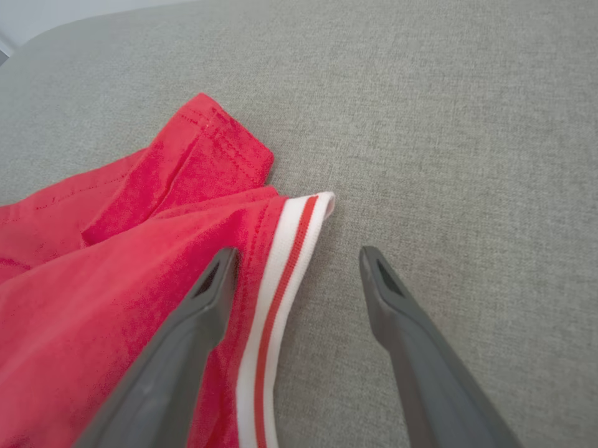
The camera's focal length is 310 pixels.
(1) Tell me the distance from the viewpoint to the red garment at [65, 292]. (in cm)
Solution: 12.3 centimetres
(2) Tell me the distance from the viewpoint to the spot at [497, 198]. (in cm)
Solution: 12.4 centimetres
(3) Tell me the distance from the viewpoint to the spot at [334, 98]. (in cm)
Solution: 17.0 centimetres
